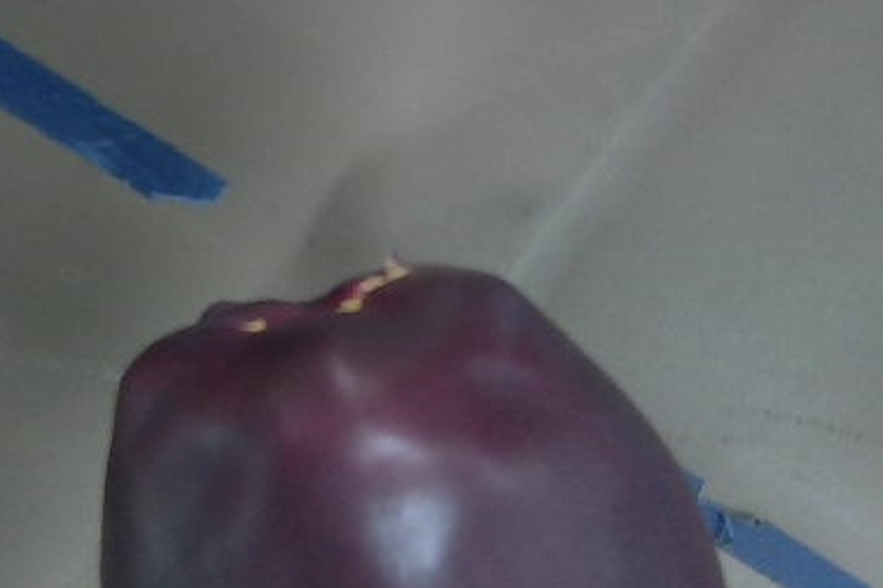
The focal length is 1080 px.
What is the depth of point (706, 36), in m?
0.183
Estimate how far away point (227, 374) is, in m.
0.170
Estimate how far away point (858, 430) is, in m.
0.211
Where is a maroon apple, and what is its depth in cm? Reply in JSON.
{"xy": [412, 558], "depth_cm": 14.2}
